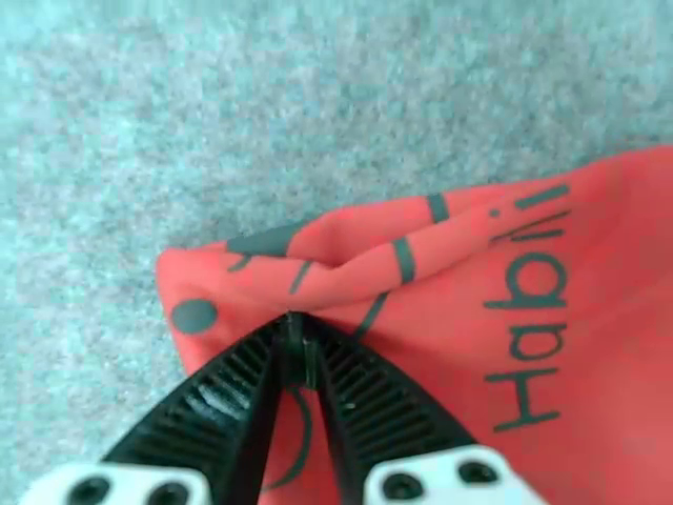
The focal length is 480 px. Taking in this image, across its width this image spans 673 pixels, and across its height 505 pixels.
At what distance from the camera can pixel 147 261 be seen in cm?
12.1

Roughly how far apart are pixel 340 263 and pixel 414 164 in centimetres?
3.1

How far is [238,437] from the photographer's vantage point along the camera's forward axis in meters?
0.085

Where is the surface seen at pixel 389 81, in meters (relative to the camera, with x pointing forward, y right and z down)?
(0.114, 0.015, -0.039)

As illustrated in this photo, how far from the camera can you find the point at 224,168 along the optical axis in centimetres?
11.7

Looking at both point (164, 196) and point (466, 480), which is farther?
point (164, 196)

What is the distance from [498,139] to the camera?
0.118m

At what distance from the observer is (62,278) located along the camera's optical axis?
121mm

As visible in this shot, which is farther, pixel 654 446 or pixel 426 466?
pixel 654 446

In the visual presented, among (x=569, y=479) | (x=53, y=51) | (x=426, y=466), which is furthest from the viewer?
(x=569, y=479)

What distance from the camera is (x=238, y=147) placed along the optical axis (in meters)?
0.116

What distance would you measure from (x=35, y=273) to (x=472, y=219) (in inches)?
4.28

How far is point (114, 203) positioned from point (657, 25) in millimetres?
137

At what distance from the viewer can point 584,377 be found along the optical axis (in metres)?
0.125

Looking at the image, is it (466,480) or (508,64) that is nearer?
(466,480)

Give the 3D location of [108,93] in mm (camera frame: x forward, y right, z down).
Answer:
(112, -51, -36)

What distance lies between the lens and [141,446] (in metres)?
0.083

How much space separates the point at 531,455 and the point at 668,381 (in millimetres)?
40

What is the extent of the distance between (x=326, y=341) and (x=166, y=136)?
6.2cm

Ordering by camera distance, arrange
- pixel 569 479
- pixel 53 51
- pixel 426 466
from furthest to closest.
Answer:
pixel 569 479 → pixel 53 51 → pixel 426 466

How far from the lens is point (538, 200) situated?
11.2 cm

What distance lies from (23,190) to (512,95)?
0.120m

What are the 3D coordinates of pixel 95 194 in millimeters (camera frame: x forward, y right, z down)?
(117, -56, -13)
